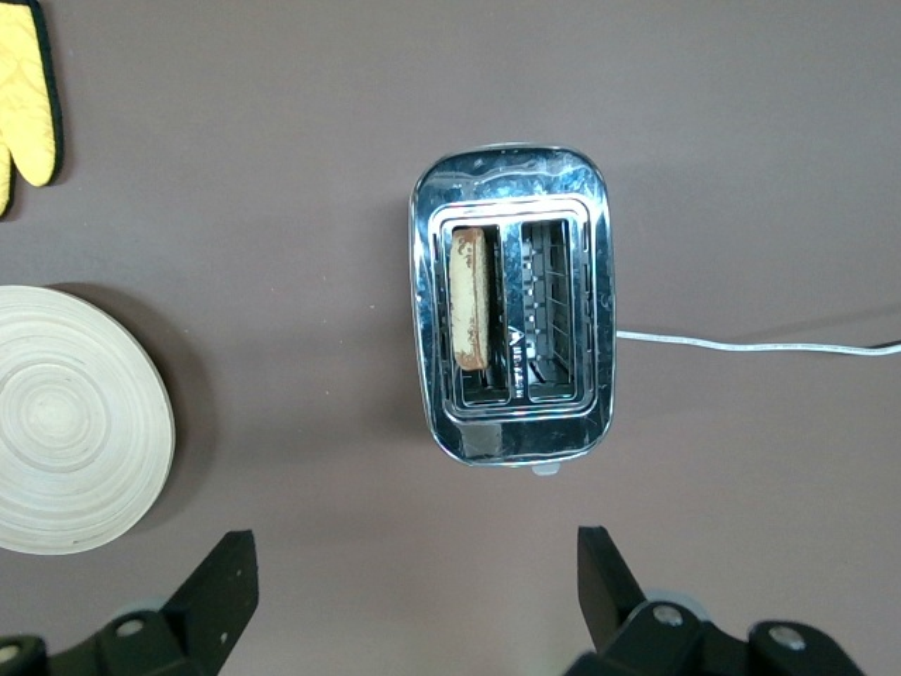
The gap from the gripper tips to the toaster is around 267 mm.
